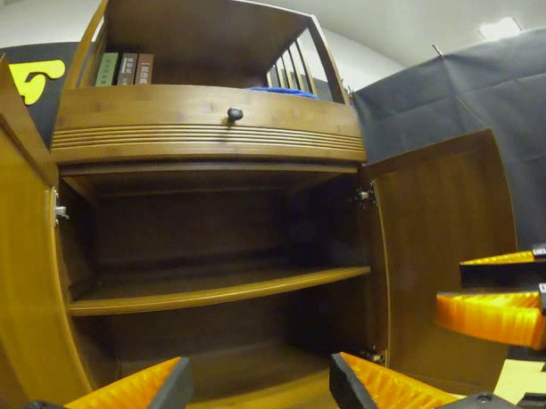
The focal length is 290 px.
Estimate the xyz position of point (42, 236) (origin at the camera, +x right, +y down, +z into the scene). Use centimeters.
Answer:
(-28.4, 3.9, 26.6)

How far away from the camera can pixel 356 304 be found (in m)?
0.58

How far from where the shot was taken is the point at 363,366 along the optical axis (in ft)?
0.36

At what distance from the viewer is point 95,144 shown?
355 mm

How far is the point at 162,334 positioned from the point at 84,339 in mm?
369

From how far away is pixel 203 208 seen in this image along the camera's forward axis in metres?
0.77

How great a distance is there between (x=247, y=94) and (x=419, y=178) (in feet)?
1.15

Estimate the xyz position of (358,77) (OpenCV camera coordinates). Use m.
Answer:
(0.742, -1.251, 2.160)

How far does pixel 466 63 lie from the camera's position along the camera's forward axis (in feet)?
3.08

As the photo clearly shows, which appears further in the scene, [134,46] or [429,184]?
[134,46]

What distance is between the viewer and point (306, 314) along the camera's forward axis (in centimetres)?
77.3

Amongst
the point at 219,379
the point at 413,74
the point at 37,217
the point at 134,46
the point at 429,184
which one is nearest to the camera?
the point at 37,217

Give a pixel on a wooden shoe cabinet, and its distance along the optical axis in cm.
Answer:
(208,134), 43.7 cm

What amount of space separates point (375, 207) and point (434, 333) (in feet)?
0.97

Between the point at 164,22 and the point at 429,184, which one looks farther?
the point at 164,22

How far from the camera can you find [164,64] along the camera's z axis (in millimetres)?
832

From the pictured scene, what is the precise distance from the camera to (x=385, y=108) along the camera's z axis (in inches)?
55.42

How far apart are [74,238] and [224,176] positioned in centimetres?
31.3
